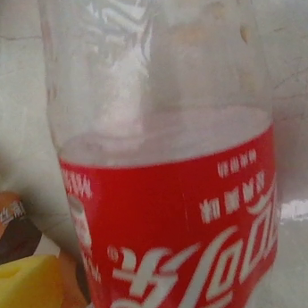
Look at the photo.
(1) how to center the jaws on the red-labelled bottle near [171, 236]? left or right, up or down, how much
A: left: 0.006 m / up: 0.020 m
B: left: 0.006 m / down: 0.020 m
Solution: A
